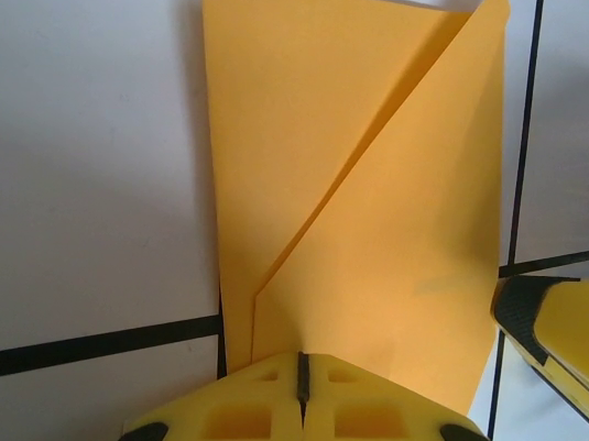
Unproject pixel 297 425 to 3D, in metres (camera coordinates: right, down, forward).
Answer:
(0.001, 0.030, 0.065)

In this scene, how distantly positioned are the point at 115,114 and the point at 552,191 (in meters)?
0.142

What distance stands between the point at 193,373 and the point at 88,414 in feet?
0.061

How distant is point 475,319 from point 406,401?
0.071m

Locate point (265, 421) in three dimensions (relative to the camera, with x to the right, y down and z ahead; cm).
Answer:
(-0.5, 3.3, 7.2)

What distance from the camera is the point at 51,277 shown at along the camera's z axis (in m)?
0.067

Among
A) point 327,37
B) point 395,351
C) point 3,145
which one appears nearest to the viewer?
point 3,145

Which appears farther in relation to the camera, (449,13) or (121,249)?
(449,13)

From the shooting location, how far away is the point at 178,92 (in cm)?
7.3

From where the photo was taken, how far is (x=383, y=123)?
0.098 meters

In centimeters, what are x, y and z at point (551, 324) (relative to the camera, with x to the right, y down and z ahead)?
(5.8, 2.4, 9.8)

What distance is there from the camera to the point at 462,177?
0.385 feet

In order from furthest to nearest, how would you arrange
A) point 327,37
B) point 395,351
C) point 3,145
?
point 395,351 > point 327,37 > point 3,145

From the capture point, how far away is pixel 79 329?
0.230ft

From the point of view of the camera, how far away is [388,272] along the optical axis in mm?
106

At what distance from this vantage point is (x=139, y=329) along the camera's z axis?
75mm

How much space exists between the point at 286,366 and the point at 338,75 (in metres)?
0.059

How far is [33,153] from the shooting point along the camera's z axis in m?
0.063

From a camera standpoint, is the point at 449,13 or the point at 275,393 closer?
the point at 275,393

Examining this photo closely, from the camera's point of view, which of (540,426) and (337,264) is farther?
(540,426)

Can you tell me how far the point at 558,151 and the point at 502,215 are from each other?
37mm

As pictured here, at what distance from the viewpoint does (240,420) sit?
73 mm
